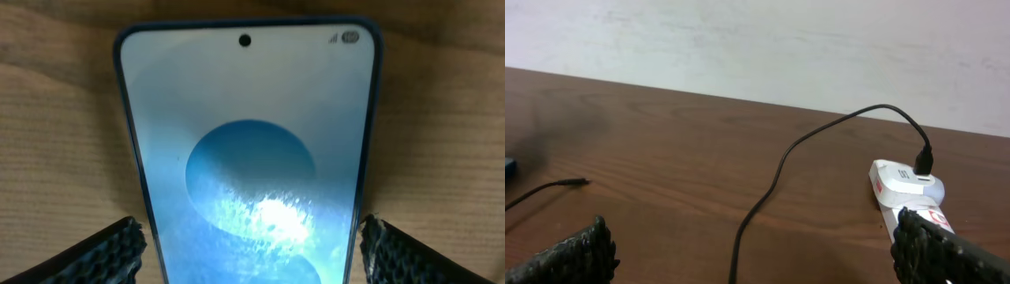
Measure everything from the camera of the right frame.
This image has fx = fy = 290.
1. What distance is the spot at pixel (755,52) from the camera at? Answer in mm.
around 575mm
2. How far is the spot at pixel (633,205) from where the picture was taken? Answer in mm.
around 331mm
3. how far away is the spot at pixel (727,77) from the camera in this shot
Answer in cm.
around 61.0cm
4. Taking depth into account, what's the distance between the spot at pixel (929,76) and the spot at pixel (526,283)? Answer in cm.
around 64.1cm
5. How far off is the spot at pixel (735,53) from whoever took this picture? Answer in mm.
around 582mm
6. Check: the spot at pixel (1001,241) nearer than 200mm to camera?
no
